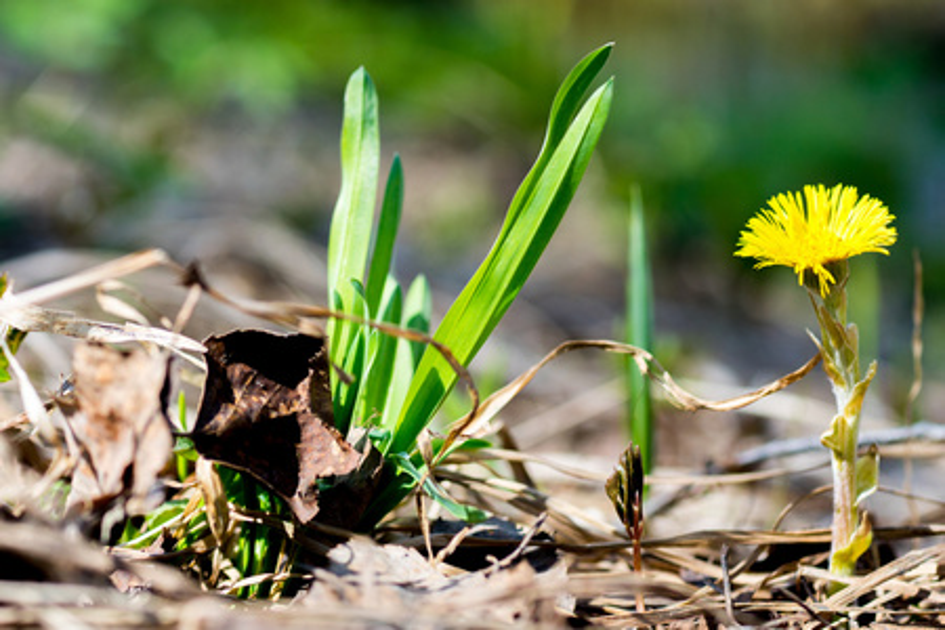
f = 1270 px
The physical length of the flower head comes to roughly 0.030 m.
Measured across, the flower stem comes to 0.005 m.
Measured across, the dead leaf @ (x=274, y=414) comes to 0.029 m.
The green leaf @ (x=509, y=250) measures 0.009 m across.
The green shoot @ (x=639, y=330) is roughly 0.007 m across.
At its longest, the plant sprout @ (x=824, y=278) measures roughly 0.075 m.
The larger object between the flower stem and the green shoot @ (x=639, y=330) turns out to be the green shoot.
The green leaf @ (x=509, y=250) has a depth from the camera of 0.266 m.
